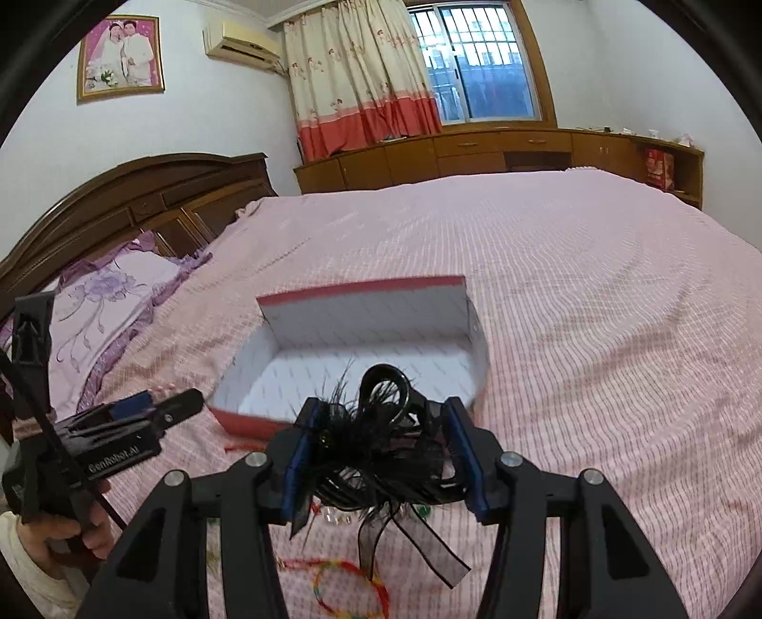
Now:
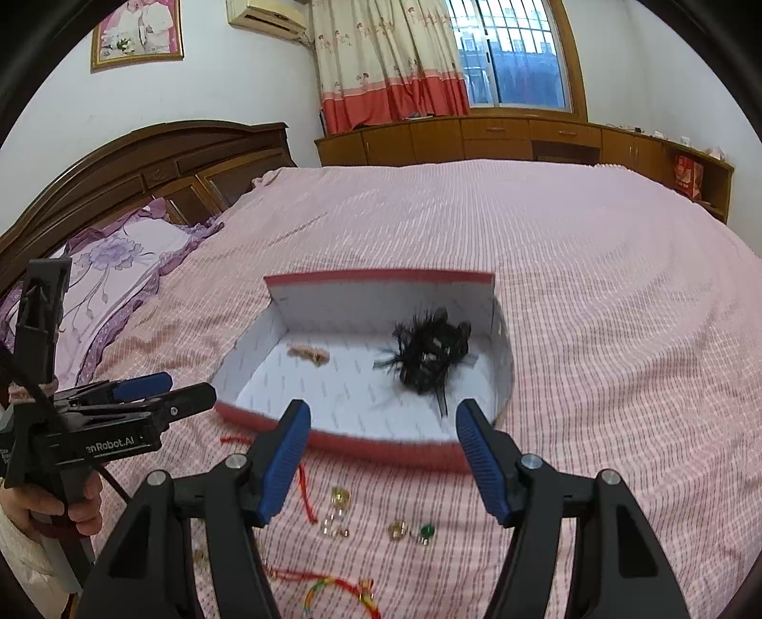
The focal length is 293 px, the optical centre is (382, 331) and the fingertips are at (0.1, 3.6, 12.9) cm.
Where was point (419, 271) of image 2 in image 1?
[397, 280]
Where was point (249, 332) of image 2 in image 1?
[245, 349]
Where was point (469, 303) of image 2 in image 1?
[445, 305]
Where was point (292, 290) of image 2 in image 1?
[283, 308]
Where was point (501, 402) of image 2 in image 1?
[482, 390]
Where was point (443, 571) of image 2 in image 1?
[443, 546]
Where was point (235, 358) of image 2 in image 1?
[234, 374]
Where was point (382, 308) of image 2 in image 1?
[367, 319]
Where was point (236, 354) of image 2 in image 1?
[234, 370]
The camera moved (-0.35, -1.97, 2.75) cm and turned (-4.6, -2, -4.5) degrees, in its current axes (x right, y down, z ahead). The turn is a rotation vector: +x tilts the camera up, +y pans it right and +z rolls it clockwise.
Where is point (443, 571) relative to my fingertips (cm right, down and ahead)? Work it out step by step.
Match in image 1: (443, 546)
Lens distortion: too large to triangulate
Estimated depth ≈ 13.9 cm
Right of the camera ≈ 4.0 cm
Down from the camera ≈ 15.6 cm
From the fingertips = (right, down, depth) - fingertips = (4.0, 15.6, 13.9) - (0.1, 3.6, 12.9) = (3.9, 12.0, 1.0) cm
Between the fingers? no
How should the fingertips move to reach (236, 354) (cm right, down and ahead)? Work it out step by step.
Match in image 1: (234, 370)
Lens distortion: large, but it has little effect on this depth
Without the rotation = (234, 370) rotated by (4.6, 2, 4.5) degrees = (246, 335)
Shift in y = 335 - 354 = -19 px
Pixels from centre = 335 - 331 = 4 px
Depth = (focal length · move down - pixels from centre · move ahead) / shift = (293 · (-1.97) - 4 · 2.75) / (-19) = (-577.21 - 11) / (-19) = -588.21 / (-19) = 31.0 cm
Right of the camera ≈ -16.9 cm
Down from the camera ≈ 2.7 cm
From the fingertips = (right, down, depth) - fingertips = (-16.9, 2.7, 31.0) - (0.1, 3.6, 12.9) = (-17.0, -0.9, 18.1) cm
Between the fingers? no
